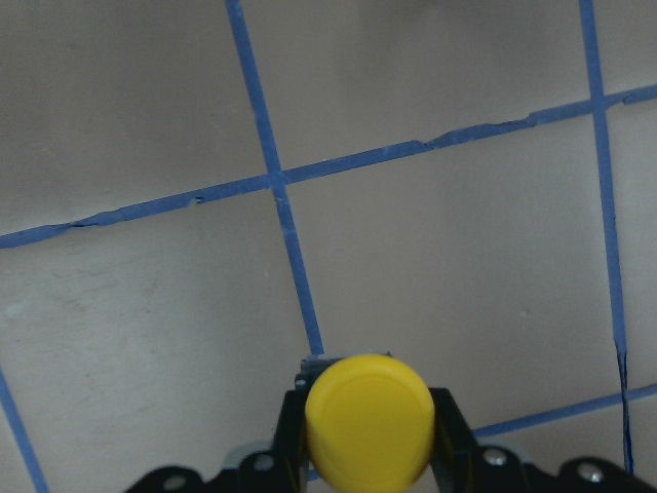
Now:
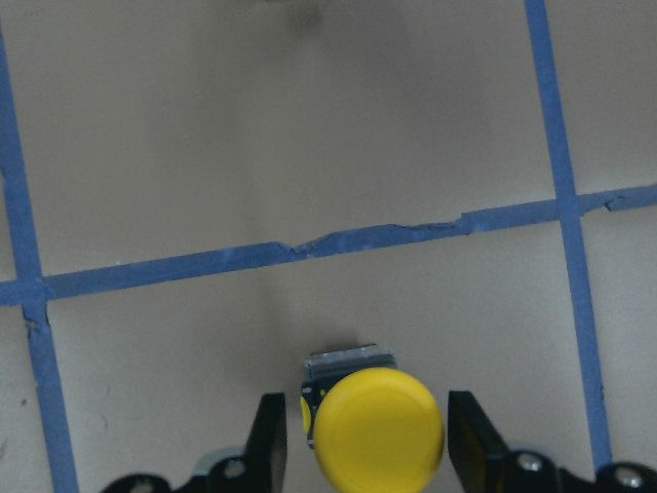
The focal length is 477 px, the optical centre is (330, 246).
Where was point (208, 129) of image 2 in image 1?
[372, 72]
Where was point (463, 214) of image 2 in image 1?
[530, 113]
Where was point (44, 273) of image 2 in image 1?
[282, 169]
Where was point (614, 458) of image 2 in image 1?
[621, 260]
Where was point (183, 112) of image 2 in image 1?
[356, 62]
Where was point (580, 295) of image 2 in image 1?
[603, 160]
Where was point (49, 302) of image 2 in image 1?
[287, 186]
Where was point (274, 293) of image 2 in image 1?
[415, 171]
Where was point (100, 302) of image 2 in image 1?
[315, 184]
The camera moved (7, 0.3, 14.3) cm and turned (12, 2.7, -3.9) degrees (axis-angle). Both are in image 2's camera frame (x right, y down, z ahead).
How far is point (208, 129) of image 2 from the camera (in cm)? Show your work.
Same point in image 1: (372, 72)
Lens distortion: small
Corrected for the turn = (372, 72) rotated by (-12, -2.7, 3.9) degrees = (356, 181)
Shift in x = 356 - 208 = 148 px
Pixels from centre = 356 - 330 = 26 px
Depth = (focal length * move right - pixels from centre * move ahead) / shift = (477 * 7 - 26 * 14.3) / 148 = (3339 - 371.8) / 148 = 2967.2 / 148 = 20.0 cm
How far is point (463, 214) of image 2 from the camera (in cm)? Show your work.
Same point in image 1: (530, 113)
Lens distortion: small
Corrected for the turn = (530, 113) rotated by (-12, -2.7, 3.9) degrees = (503, 230)
Shift in x = 503 - 463 = 40 px
Pixels from centre = 503 - 330 = 173 px
Depth = (focal length * move right - pixels from centre * move ahead) / shift = (477 * 7 - 173 * 14.3) / 40 = (3339 - 2473.9) / 40 = 865.1 / 40 = 21.6 cm
